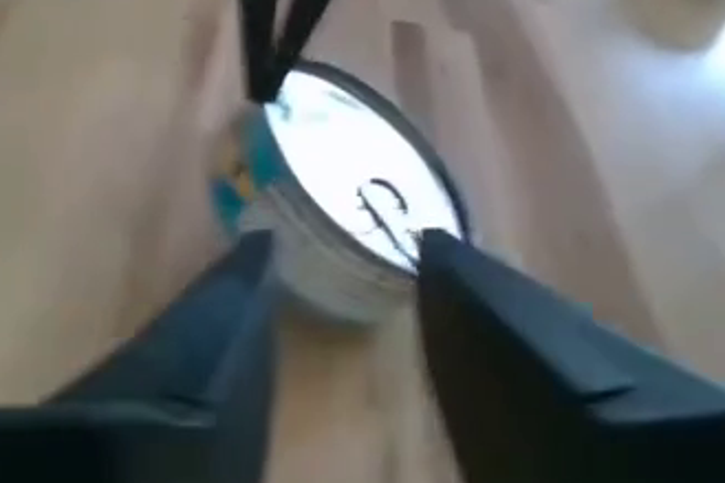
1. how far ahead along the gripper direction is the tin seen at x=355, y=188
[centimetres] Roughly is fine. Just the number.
9
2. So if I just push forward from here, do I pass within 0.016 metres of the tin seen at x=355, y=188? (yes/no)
No
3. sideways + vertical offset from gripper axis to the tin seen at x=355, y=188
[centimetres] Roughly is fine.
1 right and 3 down
